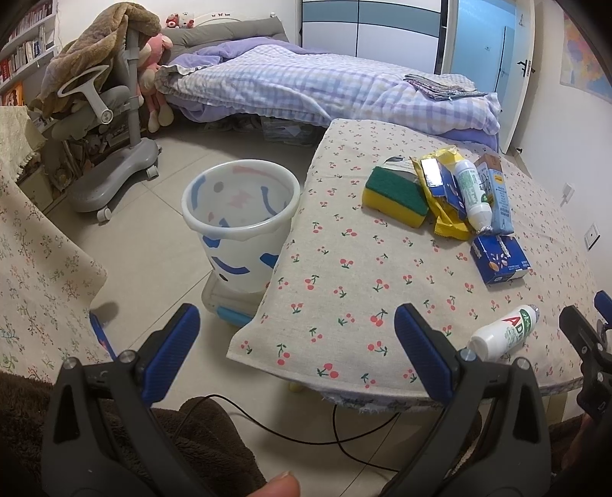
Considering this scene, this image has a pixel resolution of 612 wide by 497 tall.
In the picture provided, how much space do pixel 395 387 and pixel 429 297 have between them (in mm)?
98

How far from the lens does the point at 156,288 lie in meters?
0.568

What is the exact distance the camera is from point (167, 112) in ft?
3.978

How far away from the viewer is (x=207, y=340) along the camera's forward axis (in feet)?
1.587

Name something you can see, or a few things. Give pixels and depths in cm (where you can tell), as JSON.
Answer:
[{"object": "bed", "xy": [306, 88], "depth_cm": 67.4}, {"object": "grey chair", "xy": [116, 170], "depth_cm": 82.8}, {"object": "white bin", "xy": [240, 221]}, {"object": "black cable", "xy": [306, 443]}]

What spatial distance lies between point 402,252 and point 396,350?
0.115 meters

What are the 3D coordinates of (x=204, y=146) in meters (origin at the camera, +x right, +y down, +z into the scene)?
(-0.505, -0.512, 1.140)

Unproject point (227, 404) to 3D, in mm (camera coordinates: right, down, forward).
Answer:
(-145, 342, 389)

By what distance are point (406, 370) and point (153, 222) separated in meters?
0.863

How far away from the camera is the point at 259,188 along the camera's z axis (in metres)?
0.444

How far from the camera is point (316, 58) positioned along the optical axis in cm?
115.9

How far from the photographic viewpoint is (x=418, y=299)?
8.08 inches

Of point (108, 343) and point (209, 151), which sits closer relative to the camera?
point (108, 343)

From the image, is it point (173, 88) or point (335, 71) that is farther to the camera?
point (173, 88)

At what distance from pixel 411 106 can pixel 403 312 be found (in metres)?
0.609

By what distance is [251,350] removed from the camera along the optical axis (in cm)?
19.6

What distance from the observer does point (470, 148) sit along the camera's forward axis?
1.536 ft

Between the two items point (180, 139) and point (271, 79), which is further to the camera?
point (180, 139)
